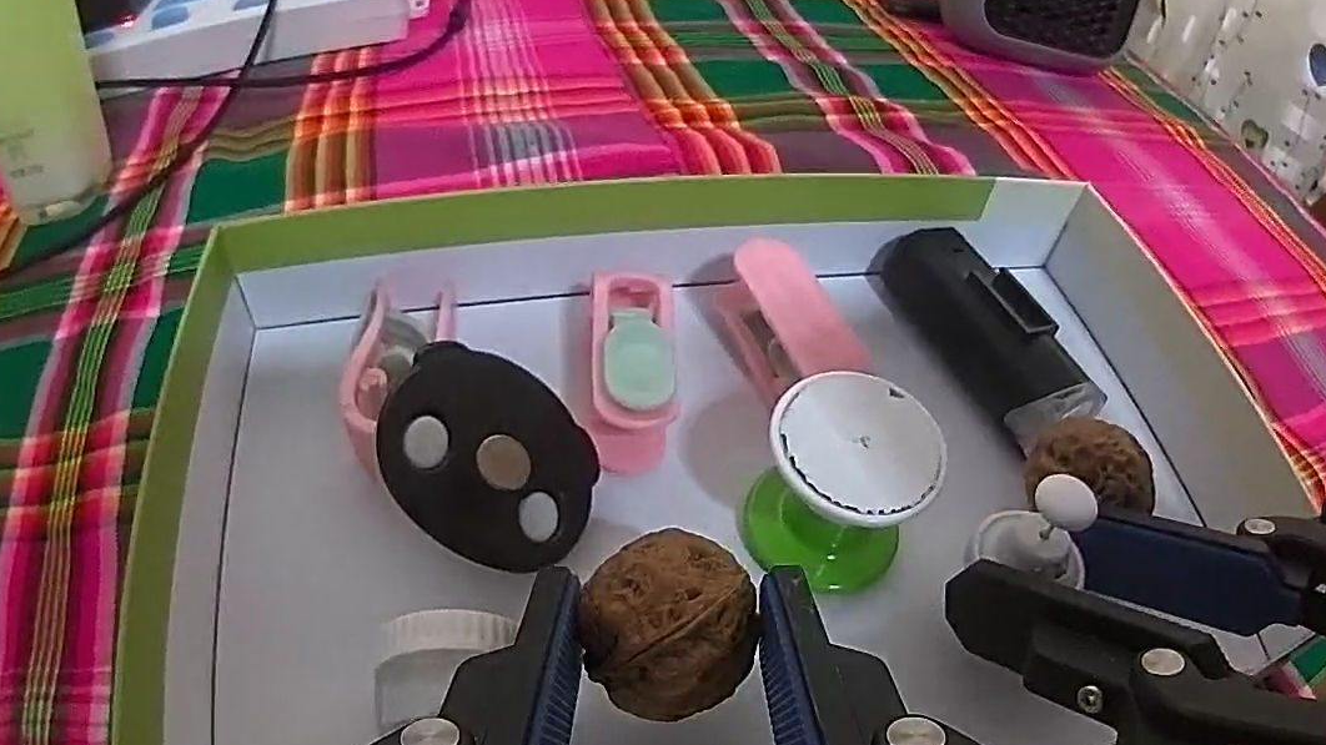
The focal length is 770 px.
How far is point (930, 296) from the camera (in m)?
0.19
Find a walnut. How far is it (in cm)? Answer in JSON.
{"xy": [666, 618], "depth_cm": 10.5}
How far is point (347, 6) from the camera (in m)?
0.27
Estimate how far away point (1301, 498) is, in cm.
13.5
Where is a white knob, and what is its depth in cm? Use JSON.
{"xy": [1060, 501], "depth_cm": 12.4}
